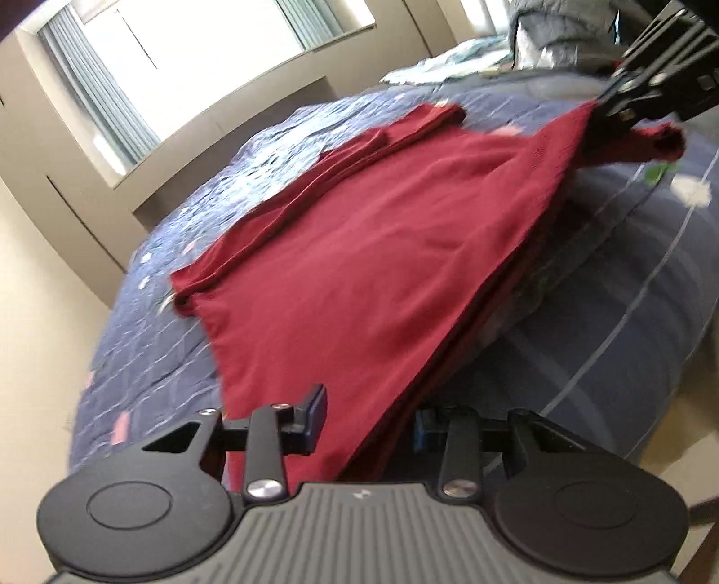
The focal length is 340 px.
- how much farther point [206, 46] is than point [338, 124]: 761 mm.
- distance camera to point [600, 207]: 185 mm.
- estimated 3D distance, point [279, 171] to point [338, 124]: 207 mm.
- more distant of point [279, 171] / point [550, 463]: Point [279, 171].
